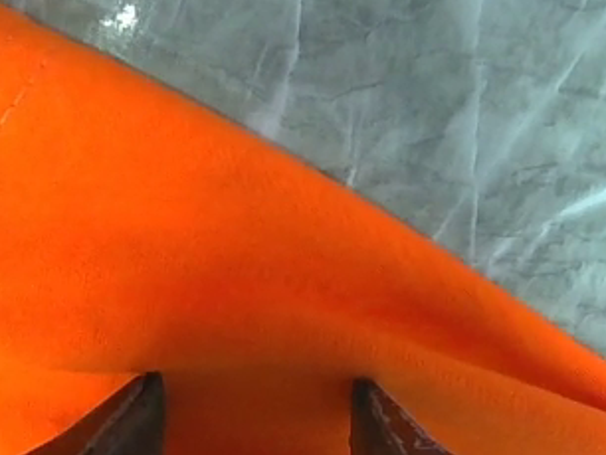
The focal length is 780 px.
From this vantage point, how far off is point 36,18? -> 13.5 cm
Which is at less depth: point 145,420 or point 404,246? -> Point 145,420
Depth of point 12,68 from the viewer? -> 13.1 cm
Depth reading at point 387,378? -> 14.9 cm
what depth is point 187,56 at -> 13.9 cm
